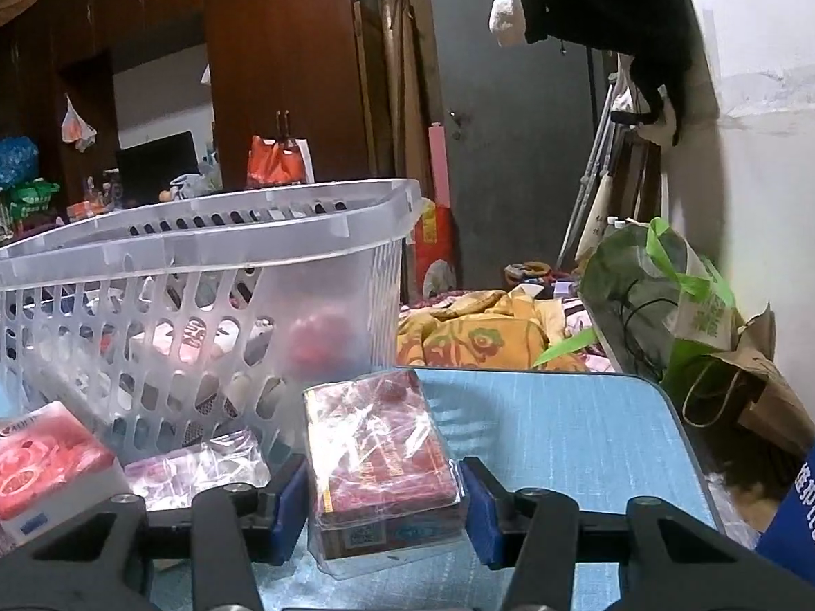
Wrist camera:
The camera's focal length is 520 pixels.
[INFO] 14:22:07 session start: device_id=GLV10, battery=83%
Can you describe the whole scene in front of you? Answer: I see a cluttered room with a light blue surface in front of me, holding a translucent plastic basket and some small wrapped packages. Behind it are a heap of patterned yellow and pink fabrics, a grey door and dark brown wooden furniture. Bags stand on the right near a white wall.
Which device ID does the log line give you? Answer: GLV10
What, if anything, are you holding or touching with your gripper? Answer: A small reddish box in clear plastic wrap is between my gripper's fingers.
Is the red packet near (x=381, y=471)'s width bigger than 2 centimetres? Write 1 for yes and 0 for no. Answer: 1
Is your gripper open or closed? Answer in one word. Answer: Open
